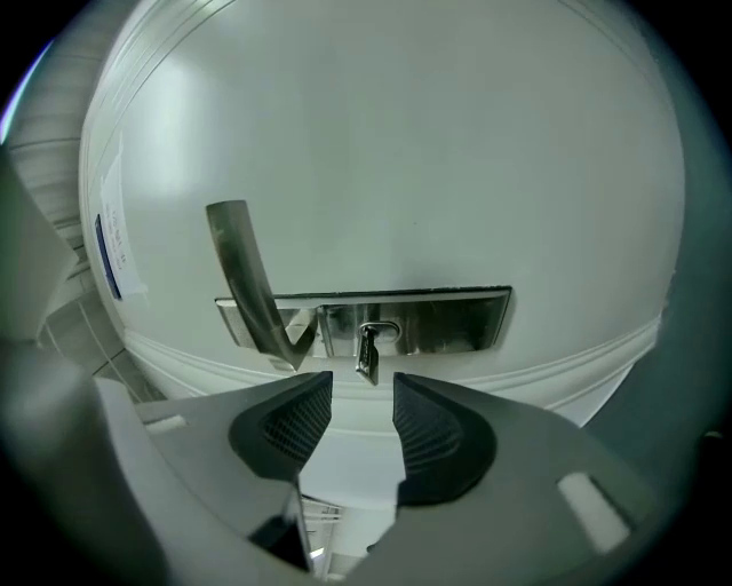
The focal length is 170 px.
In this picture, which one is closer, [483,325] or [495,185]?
[495,185]

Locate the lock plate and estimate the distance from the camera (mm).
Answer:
(447, 321), 155 mm

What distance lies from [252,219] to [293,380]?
5.78 inches

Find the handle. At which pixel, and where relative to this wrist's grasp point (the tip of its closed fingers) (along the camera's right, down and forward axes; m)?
(247,282), offset (-0.067, -0.058, -0.010)

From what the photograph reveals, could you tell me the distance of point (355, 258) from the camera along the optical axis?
148mm

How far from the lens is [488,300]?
143mm

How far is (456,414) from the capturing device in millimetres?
50

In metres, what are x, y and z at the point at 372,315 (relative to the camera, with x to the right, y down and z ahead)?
(0.006, 0.023, 0.156)

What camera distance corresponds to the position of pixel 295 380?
7.9 centimetres

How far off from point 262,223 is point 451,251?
0.17 meters

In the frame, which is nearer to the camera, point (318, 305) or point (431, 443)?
point (431, 443)

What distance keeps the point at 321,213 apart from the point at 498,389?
0.32 meters

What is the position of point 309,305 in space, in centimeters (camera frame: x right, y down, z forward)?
(-5.3, 1.4, 15.9)

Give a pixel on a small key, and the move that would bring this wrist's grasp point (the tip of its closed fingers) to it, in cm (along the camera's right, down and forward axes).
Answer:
(367,353), offset (0.9, 0.3, 4.1)

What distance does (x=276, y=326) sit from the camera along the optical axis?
11.8cm

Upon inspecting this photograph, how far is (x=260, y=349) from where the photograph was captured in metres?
0.11

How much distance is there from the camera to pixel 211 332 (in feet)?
0.69

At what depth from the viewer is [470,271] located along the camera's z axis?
14.3 centimetres

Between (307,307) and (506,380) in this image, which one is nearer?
(307,307)

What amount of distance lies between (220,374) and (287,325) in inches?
9.51
